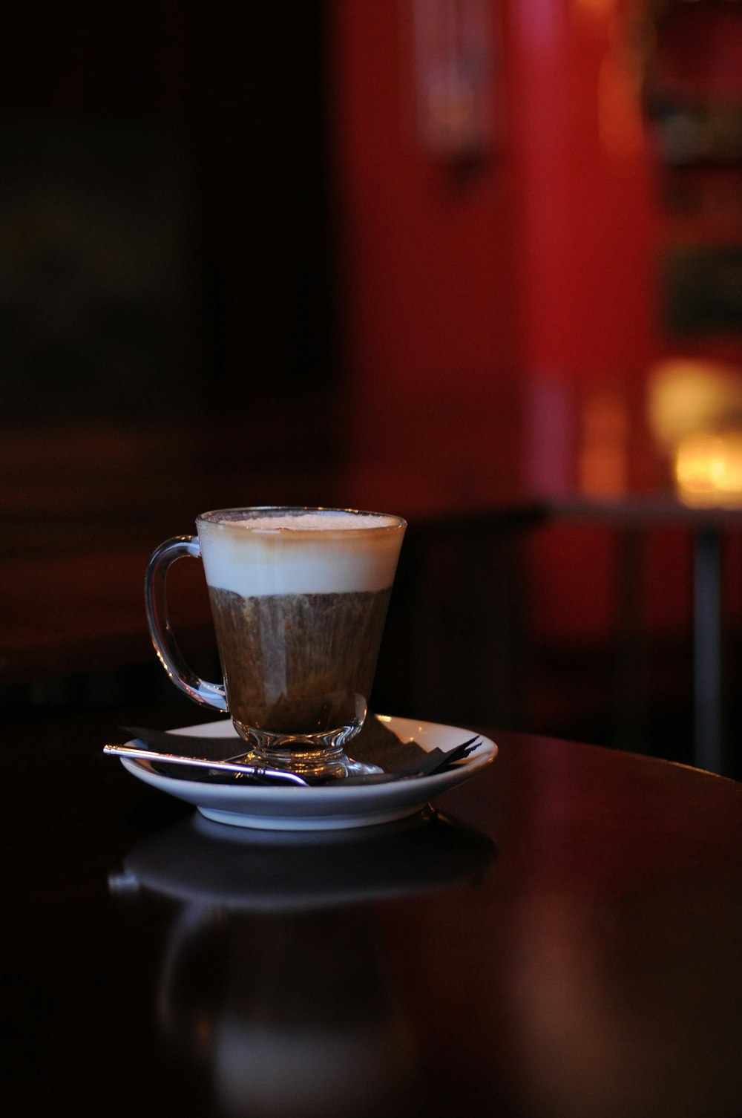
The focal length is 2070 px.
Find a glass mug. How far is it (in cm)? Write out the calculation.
Position in the image: (286, 625)
Endpoints: (277, 506), (300, 773)
Size in the image = sqrt((300 - 277)^2 + (773 - 506)^2) = 268 px
True size: about 10.4 cm
Depth = focal length * true size / size in the image = 2070 * 10.4 / 268 = 80.3 cm
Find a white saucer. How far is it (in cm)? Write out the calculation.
Position in the image: (322, 799)
Endpoints: (134, 775), (493, 758)
Size in the image = sqrt((493 - 134)^2 + (775 - 758)^2) = 359 px
True size: about 13.2 cm
Depth = focal length * true size / size in the image = 2070 * 13.2 / 359 = 76.1 cm
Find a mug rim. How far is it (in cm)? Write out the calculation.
Position in the image: (303, 508)
Endpoints: (198, 516), (406, 522)
Size in the image = sqrt((406 - 198)^2 + (522 - 516)^2) = 208 px
True size: about 8.3 cm
Depth = focal length * true size / size in the image = 2070 * 8.3 / 208 = 82.6 cm
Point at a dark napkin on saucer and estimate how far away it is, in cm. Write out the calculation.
Position in the image: (359, 749)
Endpoints: (124, 729), (466, 753)
Size in the image = sqrt((466 - 124)^2 + (753 - 729)^2) = 343 px
True size: about 13.6 cm
Depth = focal length * true size / size in the image = 2070 * 13.6 / 343 = 82.1 cm
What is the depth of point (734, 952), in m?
0.673
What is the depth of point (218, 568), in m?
0.817
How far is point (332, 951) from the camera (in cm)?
67.6
